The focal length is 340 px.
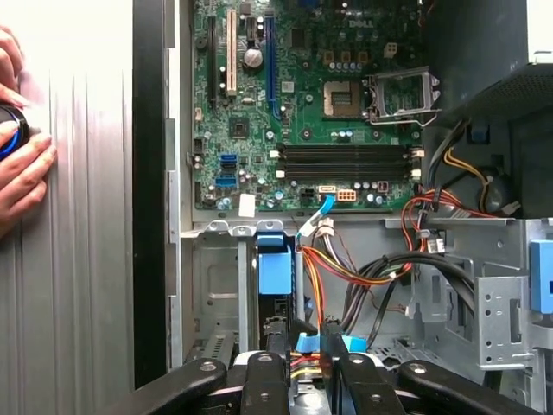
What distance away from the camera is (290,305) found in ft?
0.76

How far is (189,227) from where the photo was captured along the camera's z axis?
1.156ft

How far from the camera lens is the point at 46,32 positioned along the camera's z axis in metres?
0.38

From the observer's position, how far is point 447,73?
1.097 ft

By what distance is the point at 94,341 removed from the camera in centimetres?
37.3

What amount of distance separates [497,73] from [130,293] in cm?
40.4

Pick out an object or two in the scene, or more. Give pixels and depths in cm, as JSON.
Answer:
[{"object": "ribbed metal table", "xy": [86, 259], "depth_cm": 37.5}]

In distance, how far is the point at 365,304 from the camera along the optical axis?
0.38 metres

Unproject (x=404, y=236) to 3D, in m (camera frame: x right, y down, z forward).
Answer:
(0.139, 0.027, 0.368)

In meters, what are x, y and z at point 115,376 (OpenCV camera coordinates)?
(-0.178, 0.182, 0.374)

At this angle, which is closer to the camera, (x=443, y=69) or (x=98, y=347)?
(x=443, y=69)

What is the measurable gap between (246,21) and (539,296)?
359 mm

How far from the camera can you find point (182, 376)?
10.1 cm

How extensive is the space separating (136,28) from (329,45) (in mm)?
230

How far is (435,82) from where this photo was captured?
0.35 metres

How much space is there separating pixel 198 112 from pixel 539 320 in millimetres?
341

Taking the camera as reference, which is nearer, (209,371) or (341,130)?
(209,371)

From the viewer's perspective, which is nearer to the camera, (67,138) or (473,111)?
(473,111)
